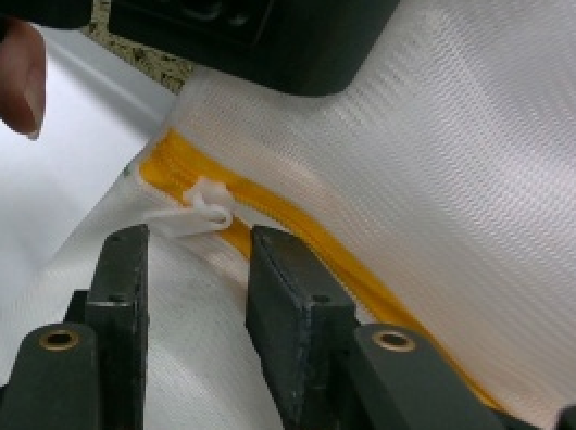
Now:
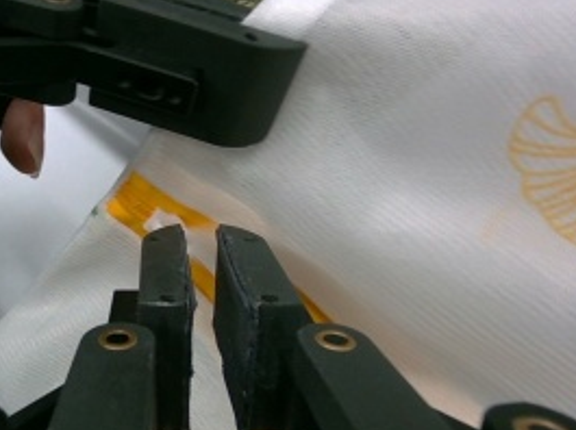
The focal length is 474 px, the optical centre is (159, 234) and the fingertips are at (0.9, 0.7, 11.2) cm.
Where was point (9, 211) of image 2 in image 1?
[5, 183]
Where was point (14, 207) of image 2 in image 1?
[10, 178]
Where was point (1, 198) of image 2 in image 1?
out of view
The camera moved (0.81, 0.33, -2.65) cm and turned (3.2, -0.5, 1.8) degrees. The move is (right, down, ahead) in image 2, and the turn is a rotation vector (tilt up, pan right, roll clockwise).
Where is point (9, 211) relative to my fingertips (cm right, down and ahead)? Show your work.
Match in image 1: (5, 183)
Lens distortion: small
Without the rotation = (5, 183) rotated by (-3.2, 0.5, -1.8) degrees = (9, 215)
Shift in y = 215 - 211 = 4 px, too small to triangulate
Depth: about 23.8 cm
Right of the camera = (x - centre x) * depth / focal length = (9 - 159) * 23.8 / 474 = -7.5 cm
Down from the camera = (y - centre y) * depth / focal length = (211 - 234) * 23.8 / 474 = -1.2 cm
From the fingertips = (right, down, depth) - fingertips = (-7.5, -1.2, 23.8) - (0.9, 0.7, 11.2) = (-8.4, -1.9, 12.6) cm
Between the fingers? no
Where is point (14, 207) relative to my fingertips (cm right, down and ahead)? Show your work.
Match in image 1: (10, 178)
Lens distortion: small
Without the rotation = (10, 178) rotated by (-3.2, 0.5, -1.8) degrees = (14, 209)
Shift in y = 209 - 207 = 2 px, too small to triangulate
Depth: about 24.0 cm
Right of the camera = (x - centre x) * depth / focal length = (14 - 159) * 24.0 / 474 = -7.3 cm
Down from the camera = (y - centre y) * depth / focal length = (207 - 234) * 24.0 / 474 = -1.4 cm
From the fingertips = (right, down, depth) - fingertips = (-7.3, -1.4, 24.0) - (0.9, 0.7, 11.2) = (-8.2, -2.1, 12.8) cm
Between the fingers? no
